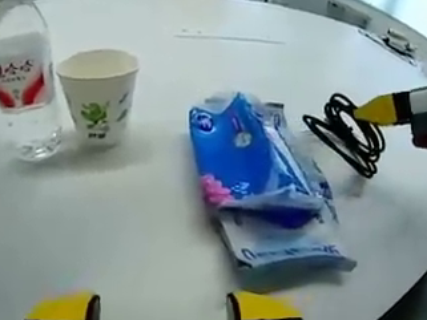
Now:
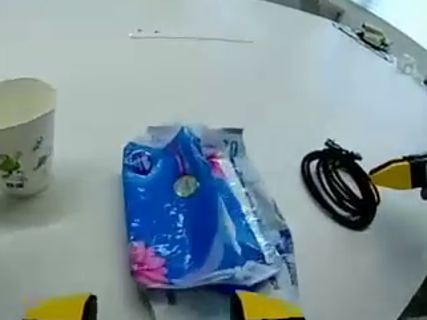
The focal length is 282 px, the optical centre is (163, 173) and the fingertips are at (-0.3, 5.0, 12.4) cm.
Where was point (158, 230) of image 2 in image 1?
[223, 171]
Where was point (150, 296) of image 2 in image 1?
[221, 217]
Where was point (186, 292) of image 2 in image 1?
[249, 216]
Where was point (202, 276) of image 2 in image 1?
[263, 200]
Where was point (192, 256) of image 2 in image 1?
[252, 189]
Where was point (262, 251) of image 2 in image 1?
[307, 190]
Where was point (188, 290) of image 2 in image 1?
[250, 212]
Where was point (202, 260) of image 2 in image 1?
[262, 188]
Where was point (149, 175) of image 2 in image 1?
[212, 132]
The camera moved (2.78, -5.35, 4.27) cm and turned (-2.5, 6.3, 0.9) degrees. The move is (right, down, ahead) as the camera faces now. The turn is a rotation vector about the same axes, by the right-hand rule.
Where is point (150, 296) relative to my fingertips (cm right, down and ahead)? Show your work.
Same point in image 1: (221, 217)
Lens distortion: too large to triangulate
Depth by eye ≈ 16.4 cm
Right of the camera ≈ -0.8 cm
Down from the camera ≈ 7.7 cm
Offset = (right, down, depth) - fingertips = (-0.8, 7.7, 16.4) - (-0.3, 5.0, 12.4) = (-0.5, 2.7, 4.0) cm
Between the fingers? no
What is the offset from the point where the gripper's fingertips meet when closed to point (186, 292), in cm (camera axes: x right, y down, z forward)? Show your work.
Same point in image 1: (249, 216)
Lens distortion: small
Corrected for the turn = (249, 216) rotated by (2.5, -6.3, -0.9) degrees = (216, 201)
Disparity in y = 201 - 292 = -91 px
Pixels from centre = 201 - 173 = 28 px
Depth = (focal length · move down - pixels from centre · move ahead) / disparity = (282 · (-5.35) - 28 · 4.27) / (-91) = (-1508.7 - 119.56) / (-91) = -1628.26 / (-91) = 17.9 cm
Right of the camera ≈ 1.6 cm
Down from the camera ≈ 8.1 cm
Offset = (right, down, depth) - fingertips = (1.6, 8.1, 17.9) - (-0.3, 5.0, 12.4) = (1.9, 3.1, 5.5) cm
Between the fingers? no
